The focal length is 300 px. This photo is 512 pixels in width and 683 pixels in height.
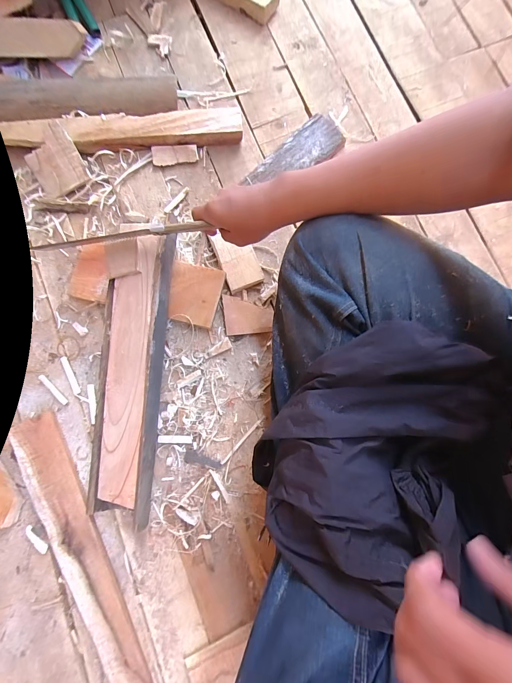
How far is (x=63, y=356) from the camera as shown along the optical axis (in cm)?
47.8

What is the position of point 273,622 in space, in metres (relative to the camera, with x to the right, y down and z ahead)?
(0.016, 0.244, 0.261)

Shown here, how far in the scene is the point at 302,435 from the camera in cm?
30.6

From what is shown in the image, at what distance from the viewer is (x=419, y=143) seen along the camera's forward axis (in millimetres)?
257

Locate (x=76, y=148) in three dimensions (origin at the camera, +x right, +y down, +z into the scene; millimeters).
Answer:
(-305, -328, 512)

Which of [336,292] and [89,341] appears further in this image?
[89,341]

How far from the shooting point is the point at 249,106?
55.5 cm

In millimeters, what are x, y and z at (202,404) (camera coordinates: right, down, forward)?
(-83, 97, 464)

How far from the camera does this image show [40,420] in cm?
44.7

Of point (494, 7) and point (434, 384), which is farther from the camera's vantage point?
point (494, 7)

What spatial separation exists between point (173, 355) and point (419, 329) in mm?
346

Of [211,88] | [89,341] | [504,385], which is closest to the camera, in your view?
[504,385]

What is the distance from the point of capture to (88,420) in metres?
0.464

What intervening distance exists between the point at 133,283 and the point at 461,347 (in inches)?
15.79

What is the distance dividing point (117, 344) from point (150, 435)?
5.22 inches

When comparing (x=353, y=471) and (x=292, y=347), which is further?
(x=292, y=347)

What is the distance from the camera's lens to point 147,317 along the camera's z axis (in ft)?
1.362

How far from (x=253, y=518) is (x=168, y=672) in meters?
0.222

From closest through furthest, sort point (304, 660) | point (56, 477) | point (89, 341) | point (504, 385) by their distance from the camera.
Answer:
point (304, 660) < point (504, 385) < point (56, 477) < point (89, 341)

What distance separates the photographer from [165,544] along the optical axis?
0.436 meters

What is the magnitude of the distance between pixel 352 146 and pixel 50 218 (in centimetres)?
54.0

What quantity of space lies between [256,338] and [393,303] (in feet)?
0.755

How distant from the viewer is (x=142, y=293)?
0.422 m
